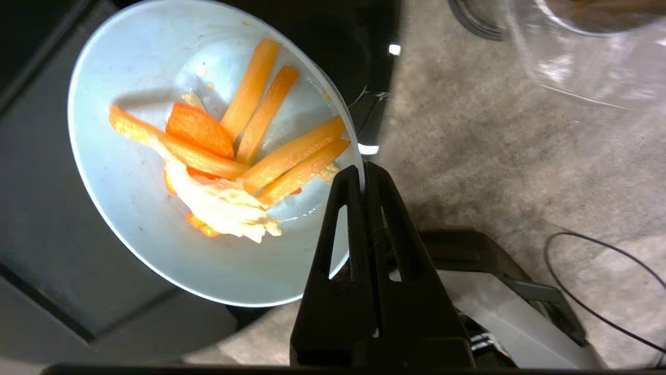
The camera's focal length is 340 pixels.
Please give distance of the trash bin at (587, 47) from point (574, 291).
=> roughly 74.0 centimetres
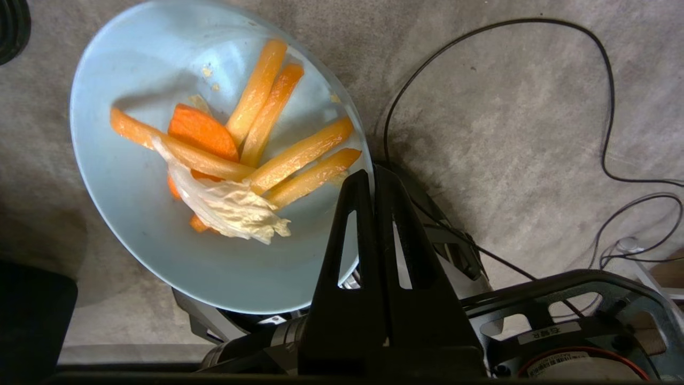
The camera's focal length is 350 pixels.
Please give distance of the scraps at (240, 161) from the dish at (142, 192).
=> roughly 4.5 centimetres
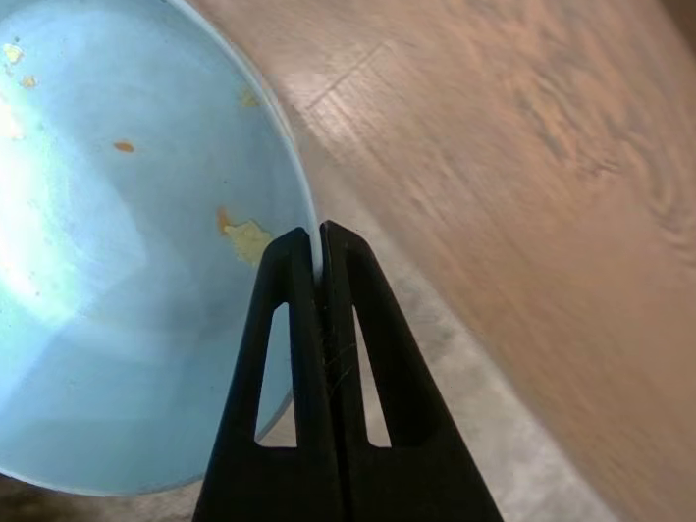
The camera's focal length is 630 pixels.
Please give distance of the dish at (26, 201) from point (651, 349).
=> roughly 84.2 centimetres
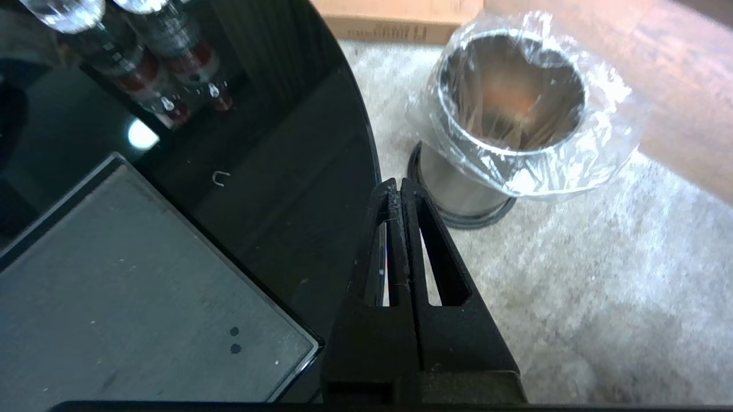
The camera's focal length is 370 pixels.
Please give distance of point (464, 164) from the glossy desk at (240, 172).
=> roughly 28.0 centimetres
